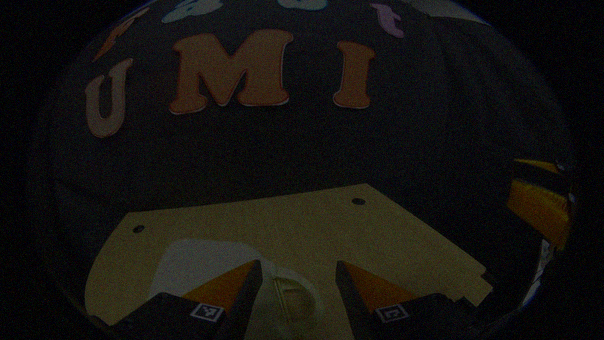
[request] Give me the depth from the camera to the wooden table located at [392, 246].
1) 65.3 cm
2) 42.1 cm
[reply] 2) 42.1 cm
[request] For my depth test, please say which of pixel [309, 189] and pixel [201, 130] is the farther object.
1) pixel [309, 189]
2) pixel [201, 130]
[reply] 1) pixel [309, 189]
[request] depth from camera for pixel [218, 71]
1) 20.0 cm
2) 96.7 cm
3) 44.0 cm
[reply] 3) 44.0 cm
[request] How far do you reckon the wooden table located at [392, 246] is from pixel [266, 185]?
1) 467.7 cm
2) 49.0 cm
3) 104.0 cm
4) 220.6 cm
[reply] 2) 49.0 cm
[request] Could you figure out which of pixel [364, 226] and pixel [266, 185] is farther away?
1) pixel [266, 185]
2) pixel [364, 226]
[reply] 1) pixel [266, 185]
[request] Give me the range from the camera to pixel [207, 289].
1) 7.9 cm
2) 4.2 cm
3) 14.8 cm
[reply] 1) 7.9 cm
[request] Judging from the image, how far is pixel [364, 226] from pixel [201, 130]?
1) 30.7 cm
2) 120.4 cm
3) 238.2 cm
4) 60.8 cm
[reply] 4) 60.8 cm
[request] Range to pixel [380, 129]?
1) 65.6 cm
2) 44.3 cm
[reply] 1) 65.6 cm
